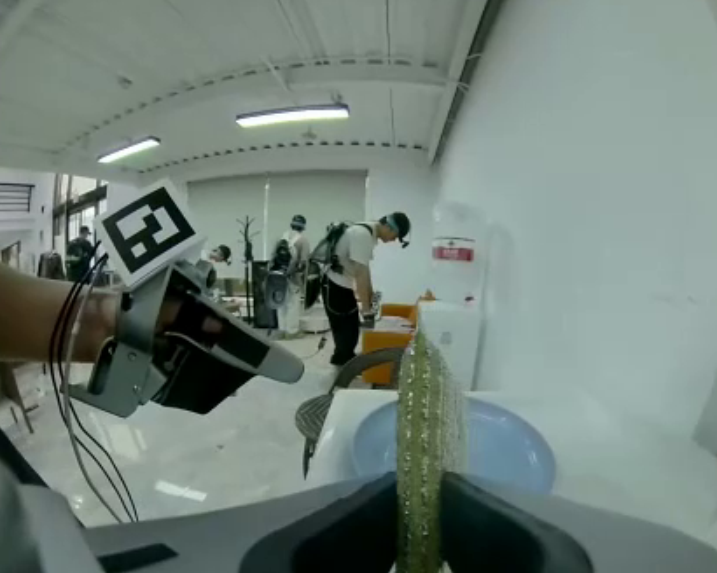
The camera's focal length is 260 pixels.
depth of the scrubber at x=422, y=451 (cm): 8.4
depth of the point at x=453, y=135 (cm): 254.2
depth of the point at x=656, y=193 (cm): 27.3
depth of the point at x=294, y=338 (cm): 359.2
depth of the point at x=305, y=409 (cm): 106.9
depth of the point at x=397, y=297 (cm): 373.9
